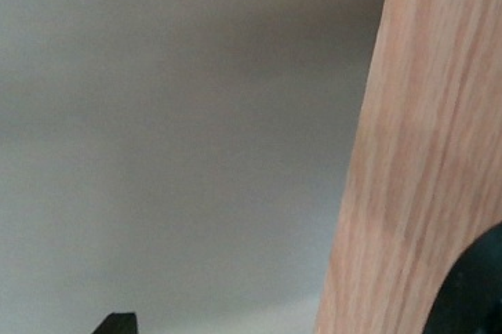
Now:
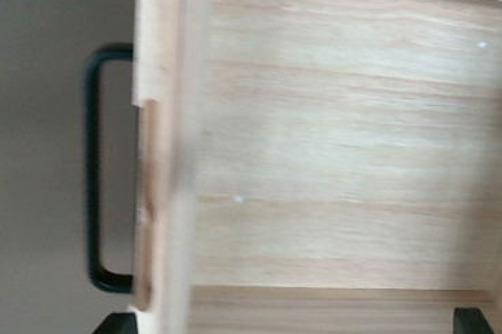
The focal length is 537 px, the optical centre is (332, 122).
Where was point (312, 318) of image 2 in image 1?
out of view
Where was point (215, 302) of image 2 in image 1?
out of view
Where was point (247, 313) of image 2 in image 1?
out of view
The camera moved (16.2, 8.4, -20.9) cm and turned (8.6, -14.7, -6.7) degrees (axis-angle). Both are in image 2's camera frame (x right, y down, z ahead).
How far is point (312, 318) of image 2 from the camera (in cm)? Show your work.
Match in image 1: out of view, so can't triangulate
Depth ≈ 41.6 cm
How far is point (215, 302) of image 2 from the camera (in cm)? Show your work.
Match in image 1: out of view, so can't triangulate
Depth ≈ 41.2 cm
